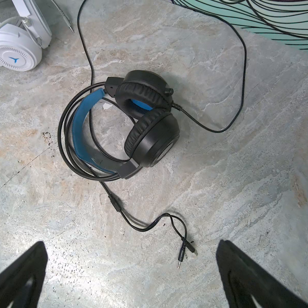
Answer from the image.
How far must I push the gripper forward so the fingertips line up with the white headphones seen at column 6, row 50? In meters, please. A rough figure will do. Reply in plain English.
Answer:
The gripper's remaining advance to be level with the white headphones seen at column 6, row 50 is 0.33m.
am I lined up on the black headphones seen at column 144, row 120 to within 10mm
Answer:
nope
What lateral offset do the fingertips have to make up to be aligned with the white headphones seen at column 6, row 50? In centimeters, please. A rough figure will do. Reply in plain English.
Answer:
The off-center distance of the white headphones seen at column 6, row 50 from the gripper centerline is 25cm to the left.
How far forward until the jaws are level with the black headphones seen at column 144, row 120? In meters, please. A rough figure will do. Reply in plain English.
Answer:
Moving straight along its axis, the tool tip reaches the level of the black headphones seen at column 144, row 120 after 0.19m.
